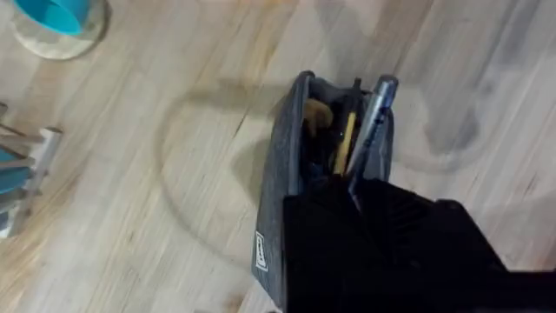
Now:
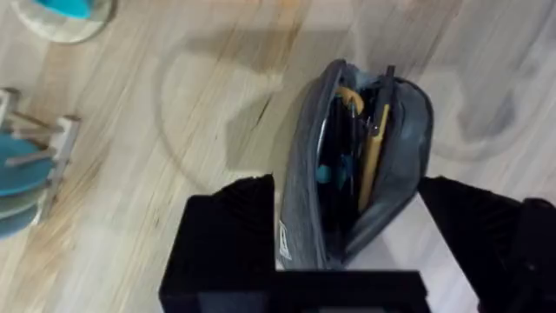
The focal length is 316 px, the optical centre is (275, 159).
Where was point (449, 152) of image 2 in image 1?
[420, 165]
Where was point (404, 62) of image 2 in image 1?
[371, 80]
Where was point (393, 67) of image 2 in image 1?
[359, 80]
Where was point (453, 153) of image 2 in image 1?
[424, 166]
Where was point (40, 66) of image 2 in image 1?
[29, 81]
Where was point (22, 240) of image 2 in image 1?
out of view
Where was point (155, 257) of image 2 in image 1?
[128, 274]
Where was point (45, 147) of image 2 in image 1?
[24, 157]
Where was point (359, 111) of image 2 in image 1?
[328, 123]
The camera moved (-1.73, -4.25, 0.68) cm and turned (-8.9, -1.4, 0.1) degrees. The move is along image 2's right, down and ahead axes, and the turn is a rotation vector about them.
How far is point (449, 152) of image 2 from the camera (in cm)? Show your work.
Same point in image 1: (420, 165)
Lens distortion: small
With the camera's turn undone = (420, 165) rotated by (8.9, 1.4, -0.1) degrees = (431, 115)
Shift in y = 115 - 152 = -37 px
Pixels from centre = 115 - 159 = -44 px
Depth = (focal length * move down - pixels from centre * move ahead) / shift = (316 * (-4.25) - (-44) * 0.68) / (-37) = (-1343 - (-29.92)) / (-37) = -1313.08 / (-37) = 35.5 cm
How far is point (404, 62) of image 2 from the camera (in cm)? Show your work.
Same point in image 1: (371, 80)
Lens distortion: small
With the camera's turn undone = (371, 80) rotated by (8.9, 1.4, -0.1) degrees = (385, 24)
Shift in y = 24 - 62 = -38 px
Pixels from centre = 24 - 159 = -135 px
Depth = (focal length * move down - pixels from centre * move ahead) / shift = (316 * (-4.25) - (-135) * 0.68) / (-38) = (-1343 - (-91.8)) / (-38) = -1251.2 / (-38) = 32.9 cm
